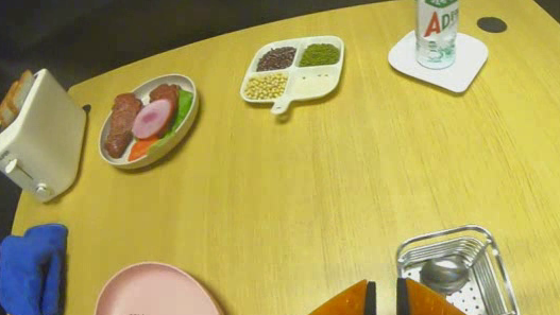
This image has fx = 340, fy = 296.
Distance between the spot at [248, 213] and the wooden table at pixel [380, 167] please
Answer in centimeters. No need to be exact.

17 centimetres

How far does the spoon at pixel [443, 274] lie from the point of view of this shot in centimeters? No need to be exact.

26 centimetres

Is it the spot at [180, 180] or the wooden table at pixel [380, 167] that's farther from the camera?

The spot at [180, 180]

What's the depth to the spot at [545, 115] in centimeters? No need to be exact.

35 centimetres

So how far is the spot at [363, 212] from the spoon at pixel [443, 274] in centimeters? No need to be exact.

12 centimetres

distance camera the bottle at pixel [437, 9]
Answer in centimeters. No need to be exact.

37 centimetres

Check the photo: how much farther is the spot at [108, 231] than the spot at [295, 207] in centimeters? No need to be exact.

6 centimetres

